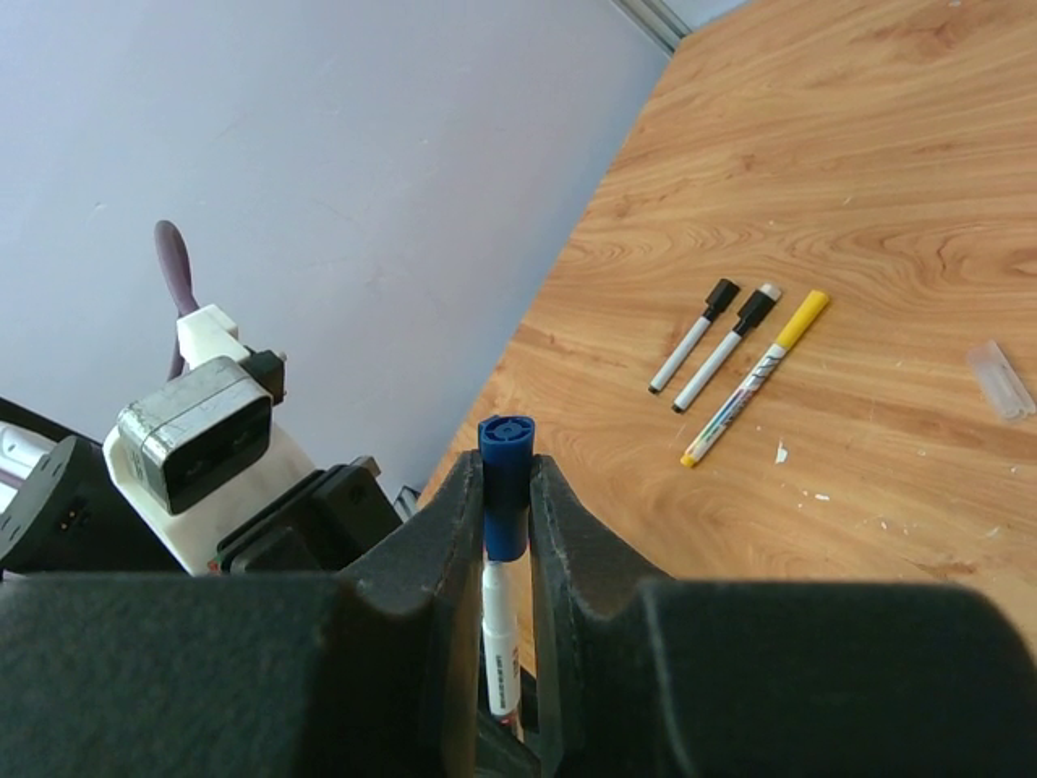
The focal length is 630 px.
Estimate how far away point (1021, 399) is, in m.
0.276
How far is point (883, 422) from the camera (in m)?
0.330
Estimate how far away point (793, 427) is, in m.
0.377
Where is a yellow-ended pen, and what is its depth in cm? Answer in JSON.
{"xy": [815, 300], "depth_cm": 39.8}
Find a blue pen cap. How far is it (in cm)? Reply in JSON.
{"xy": [506, 436], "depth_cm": 13.8}
